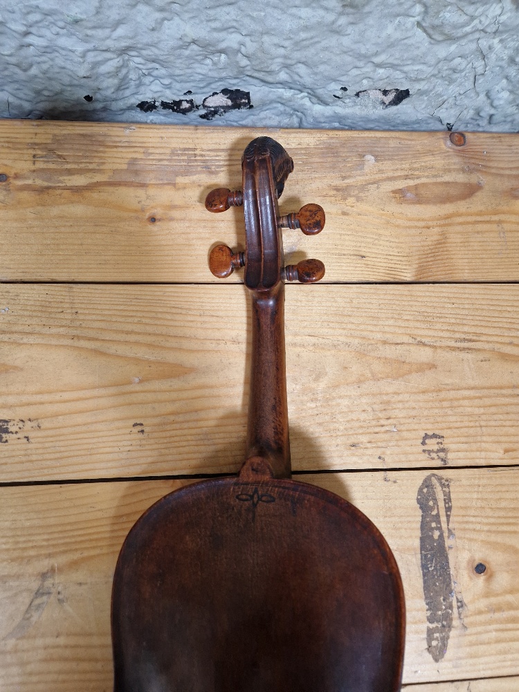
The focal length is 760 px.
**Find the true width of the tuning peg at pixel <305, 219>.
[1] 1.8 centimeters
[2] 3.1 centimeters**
1

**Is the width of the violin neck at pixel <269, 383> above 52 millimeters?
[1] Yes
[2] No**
2

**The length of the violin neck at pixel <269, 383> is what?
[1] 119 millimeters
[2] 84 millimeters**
1

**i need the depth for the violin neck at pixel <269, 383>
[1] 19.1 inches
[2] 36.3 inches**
1

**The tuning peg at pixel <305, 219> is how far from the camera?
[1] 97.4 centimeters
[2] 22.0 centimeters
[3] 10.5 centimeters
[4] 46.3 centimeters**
4

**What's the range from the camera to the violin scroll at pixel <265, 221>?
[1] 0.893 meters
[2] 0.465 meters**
2

